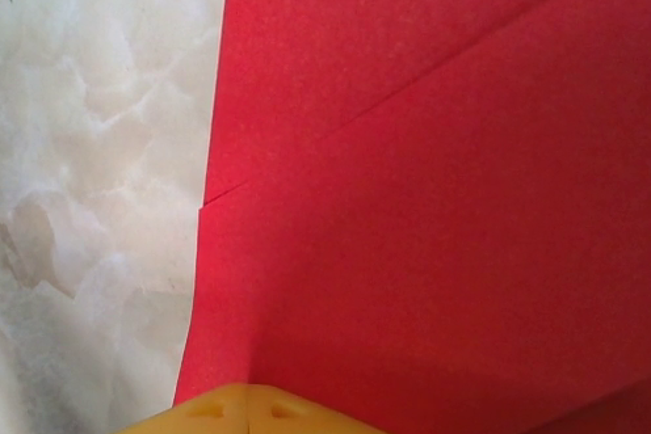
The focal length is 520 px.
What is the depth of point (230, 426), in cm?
7.3
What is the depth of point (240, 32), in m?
0.075
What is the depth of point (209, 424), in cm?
7.4
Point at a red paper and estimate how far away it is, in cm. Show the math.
Pixel: (449, 272)
Opposite edges: (385, 102), (572, 411)
Size in pixels = sqrt((572 - 385)^2 + (411 - 102)^2) = 361 px
Physical size: about 4.1 cm
Distance = focal length * physical size / size in pixels = 520 * 4.1 / 361 = 5.9 cm
